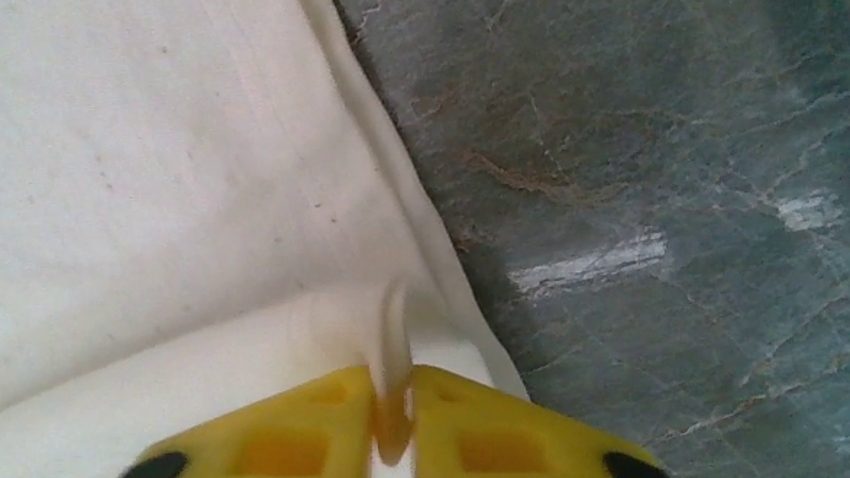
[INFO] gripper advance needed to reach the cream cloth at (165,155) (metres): 0.052
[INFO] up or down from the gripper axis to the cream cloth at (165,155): up
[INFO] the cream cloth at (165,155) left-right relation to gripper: left
